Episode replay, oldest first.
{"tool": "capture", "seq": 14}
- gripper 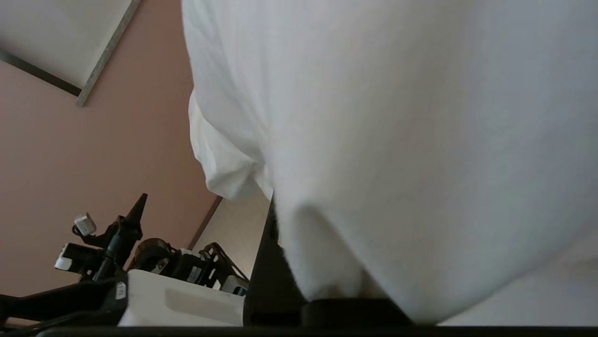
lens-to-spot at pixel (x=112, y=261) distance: 69.4 cm
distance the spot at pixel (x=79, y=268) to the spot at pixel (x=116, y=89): 115.6 cm
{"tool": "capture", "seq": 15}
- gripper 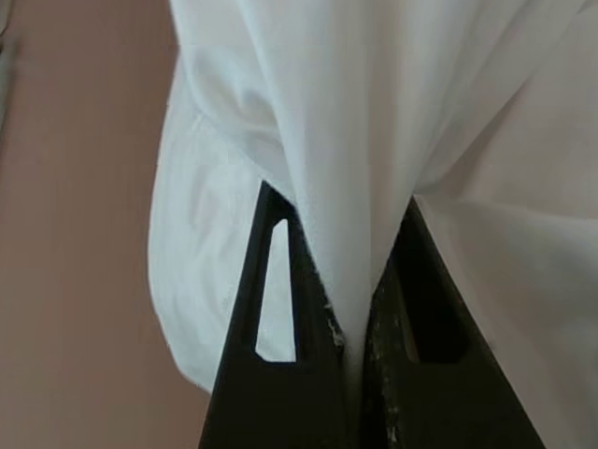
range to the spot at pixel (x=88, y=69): 174.3 cm
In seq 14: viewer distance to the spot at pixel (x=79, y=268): 65.5 cm
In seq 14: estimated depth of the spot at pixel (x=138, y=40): 148.8 cm
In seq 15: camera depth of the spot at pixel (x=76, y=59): 173.1 cm
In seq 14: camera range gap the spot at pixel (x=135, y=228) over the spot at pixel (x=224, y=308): 20.9 cm
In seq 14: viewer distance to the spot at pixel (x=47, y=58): 137.7 cm
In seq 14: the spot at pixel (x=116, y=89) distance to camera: 151.8 cm
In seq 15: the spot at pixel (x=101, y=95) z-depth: 175.0 cm
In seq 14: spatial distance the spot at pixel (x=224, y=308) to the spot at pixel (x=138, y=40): 147.7 cm
